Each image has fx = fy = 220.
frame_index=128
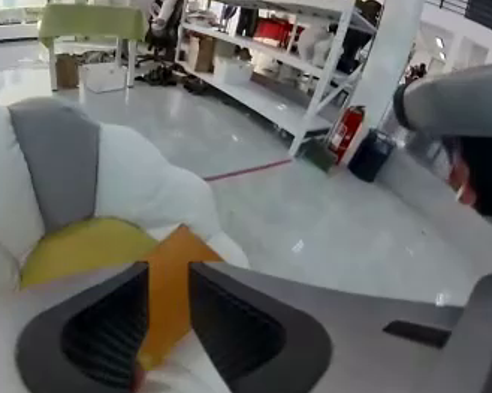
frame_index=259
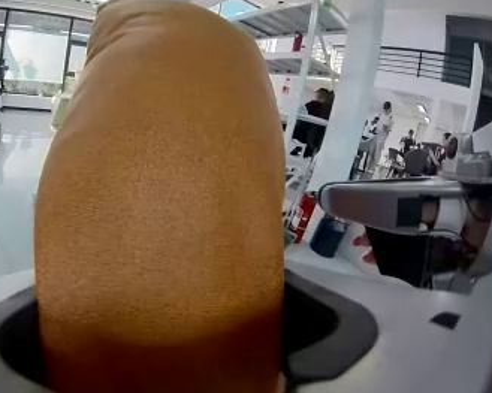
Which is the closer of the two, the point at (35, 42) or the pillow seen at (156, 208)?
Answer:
The pillow seen at (156, 208).
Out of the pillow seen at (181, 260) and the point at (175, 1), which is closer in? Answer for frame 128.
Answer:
The pillow seen at (181, 260).
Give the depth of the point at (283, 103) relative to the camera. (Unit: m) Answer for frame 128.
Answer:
About 2.00 m.
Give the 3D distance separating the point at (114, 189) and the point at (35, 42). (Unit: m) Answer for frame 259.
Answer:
About 6.41 m.
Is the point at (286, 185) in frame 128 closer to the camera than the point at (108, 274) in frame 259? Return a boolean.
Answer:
False
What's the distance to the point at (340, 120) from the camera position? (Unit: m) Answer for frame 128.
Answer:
About 1.61 m.
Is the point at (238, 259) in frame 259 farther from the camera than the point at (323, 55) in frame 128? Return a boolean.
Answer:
False
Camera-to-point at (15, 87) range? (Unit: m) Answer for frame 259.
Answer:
About 3.06 m.
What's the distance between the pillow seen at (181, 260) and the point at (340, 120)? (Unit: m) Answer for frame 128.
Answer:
About 1.58 m.
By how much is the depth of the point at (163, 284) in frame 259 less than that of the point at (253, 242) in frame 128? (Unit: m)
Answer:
0.87 m.
